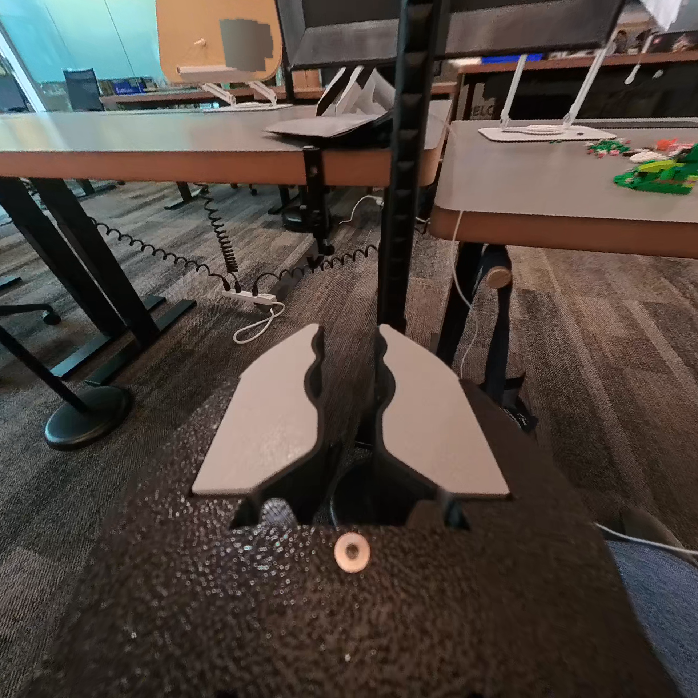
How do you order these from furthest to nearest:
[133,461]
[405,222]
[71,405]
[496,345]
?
[71,405] → [133,461] → [496,345] → [405,222]

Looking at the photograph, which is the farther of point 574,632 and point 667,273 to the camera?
point 667,273

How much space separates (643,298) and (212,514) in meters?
1.946

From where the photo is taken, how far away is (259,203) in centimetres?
266.9

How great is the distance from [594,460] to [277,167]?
1.052 m

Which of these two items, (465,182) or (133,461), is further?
(133,461)

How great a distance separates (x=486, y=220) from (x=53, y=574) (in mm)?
1121

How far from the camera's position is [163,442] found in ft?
3.017

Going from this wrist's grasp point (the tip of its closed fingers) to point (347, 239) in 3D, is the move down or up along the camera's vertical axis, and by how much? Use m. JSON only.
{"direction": "up", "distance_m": 0.736}

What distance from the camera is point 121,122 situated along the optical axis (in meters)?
0.588

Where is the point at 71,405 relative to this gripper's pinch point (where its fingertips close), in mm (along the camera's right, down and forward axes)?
(-889, 192, 795)

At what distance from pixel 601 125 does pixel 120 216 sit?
10.721ft

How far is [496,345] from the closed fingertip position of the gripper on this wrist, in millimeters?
361

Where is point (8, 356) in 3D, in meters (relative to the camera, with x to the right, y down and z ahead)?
(-1.456, 0.033, 1.251)

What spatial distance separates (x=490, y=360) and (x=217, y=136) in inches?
20.15

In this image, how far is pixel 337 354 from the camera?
118.1cm

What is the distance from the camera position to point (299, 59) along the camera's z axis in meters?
0.253

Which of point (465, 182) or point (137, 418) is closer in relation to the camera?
point (465, 182)

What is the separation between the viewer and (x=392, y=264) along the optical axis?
0.290 m

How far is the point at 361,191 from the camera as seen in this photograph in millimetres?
2798

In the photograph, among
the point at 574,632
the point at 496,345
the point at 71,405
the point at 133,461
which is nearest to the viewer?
the point at 574,632

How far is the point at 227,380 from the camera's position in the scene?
1.105 metres

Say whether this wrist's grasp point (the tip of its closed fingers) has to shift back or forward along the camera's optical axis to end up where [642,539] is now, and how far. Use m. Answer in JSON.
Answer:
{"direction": "forward", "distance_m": 0.520}

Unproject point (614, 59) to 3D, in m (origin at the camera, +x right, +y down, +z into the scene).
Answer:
(1.219, -1.331, 1.346)

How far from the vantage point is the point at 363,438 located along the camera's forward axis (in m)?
0.894

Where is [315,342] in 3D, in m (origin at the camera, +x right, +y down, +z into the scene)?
(-0.013, -0.002, 0.113)

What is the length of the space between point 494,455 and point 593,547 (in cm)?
2.2
